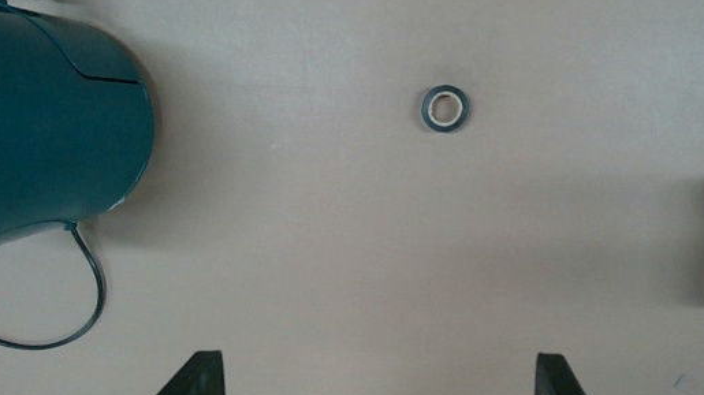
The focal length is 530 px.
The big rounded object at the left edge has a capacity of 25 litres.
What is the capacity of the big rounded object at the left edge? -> Its capacity is 25 litres.
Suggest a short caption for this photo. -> Small ring on a plain surface
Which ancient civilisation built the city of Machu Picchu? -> The Inca
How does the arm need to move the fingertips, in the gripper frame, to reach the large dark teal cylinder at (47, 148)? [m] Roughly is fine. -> left 0.29, up 0.07 and forward 0.28
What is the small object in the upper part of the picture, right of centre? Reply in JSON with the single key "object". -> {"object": "roll of tape"}
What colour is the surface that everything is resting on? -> Pale greyish beige
